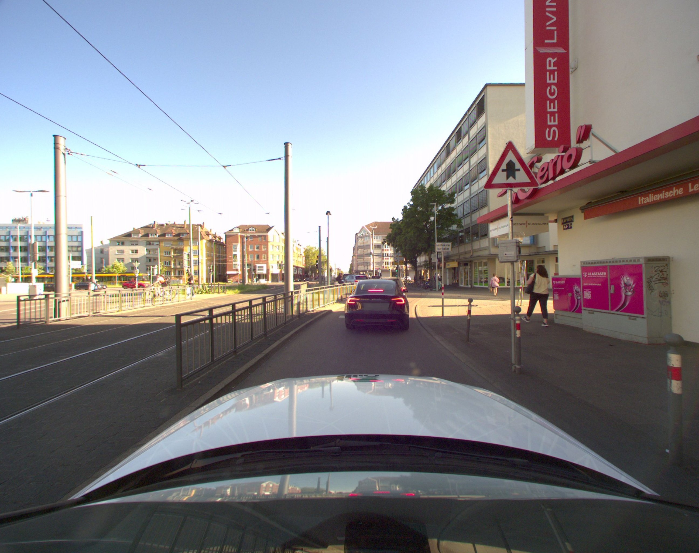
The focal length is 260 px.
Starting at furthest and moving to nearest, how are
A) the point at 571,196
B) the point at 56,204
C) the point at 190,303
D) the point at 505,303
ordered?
the point at 190,303, the point at 505,303, the point at 56,204, the point at 571,196

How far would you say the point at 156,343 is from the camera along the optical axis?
578 centimetres

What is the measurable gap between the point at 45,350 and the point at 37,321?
21.4 ft

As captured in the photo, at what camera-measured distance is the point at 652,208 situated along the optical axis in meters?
5.48

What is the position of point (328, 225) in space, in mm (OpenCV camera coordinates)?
(-1313, -2404, 13011)

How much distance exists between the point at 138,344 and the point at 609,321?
34.4 feet

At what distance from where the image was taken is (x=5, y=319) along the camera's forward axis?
10426mm

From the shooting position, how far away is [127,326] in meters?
7.88

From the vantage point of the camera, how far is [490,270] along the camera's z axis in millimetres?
25206

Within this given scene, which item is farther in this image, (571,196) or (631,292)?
(571,196)

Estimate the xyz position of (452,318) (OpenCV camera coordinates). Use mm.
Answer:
(3341, 1473, 8909)

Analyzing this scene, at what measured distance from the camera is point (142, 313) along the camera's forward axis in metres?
11.0

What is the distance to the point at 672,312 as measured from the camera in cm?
516

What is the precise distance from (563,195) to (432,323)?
4.65 m

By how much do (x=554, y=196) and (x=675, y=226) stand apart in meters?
2.13

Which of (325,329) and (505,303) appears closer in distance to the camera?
(325,329)

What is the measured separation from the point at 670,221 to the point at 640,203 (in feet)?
1.94

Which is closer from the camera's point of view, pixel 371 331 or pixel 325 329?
pixel 371 331

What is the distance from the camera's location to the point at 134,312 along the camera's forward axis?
11.3 metres

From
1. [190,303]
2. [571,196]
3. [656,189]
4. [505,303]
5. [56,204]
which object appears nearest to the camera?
[656,189]

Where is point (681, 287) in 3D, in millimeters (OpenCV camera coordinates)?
(6278, 236, 5025)

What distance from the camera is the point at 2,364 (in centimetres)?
444

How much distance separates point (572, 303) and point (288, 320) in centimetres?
793
